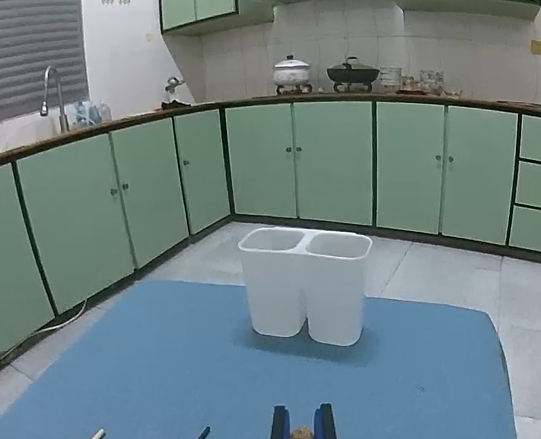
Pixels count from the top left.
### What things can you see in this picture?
White double container, blue table surface, green cabinets, faucet, two pots, jars, window blind, tiled floor

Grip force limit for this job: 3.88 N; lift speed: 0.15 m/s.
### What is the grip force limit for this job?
The grip force limit is 3.88 N.

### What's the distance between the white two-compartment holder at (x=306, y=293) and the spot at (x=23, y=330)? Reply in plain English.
Around 4.7 feet, point to point.

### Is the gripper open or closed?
The gripper looks partly open, with a gap between its two fingers.

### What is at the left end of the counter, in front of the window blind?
It is a tall curved metal faucet.

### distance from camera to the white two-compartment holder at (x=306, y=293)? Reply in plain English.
1.5 feet.

